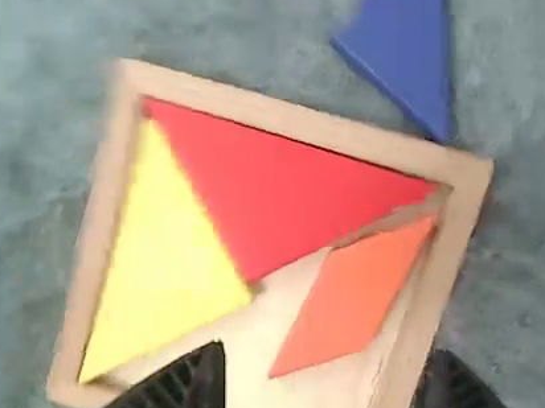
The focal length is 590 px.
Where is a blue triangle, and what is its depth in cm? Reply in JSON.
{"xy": [408, 37], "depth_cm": 17.9}
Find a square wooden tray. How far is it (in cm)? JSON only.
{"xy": [295, 127], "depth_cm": 18.7}
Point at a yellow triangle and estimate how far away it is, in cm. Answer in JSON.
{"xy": [164, 270], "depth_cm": 20.0}
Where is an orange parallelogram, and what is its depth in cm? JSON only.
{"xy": [355, 297], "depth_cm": 19.4}
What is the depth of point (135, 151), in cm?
19.8
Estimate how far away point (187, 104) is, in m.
0.190
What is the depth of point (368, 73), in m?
0.183
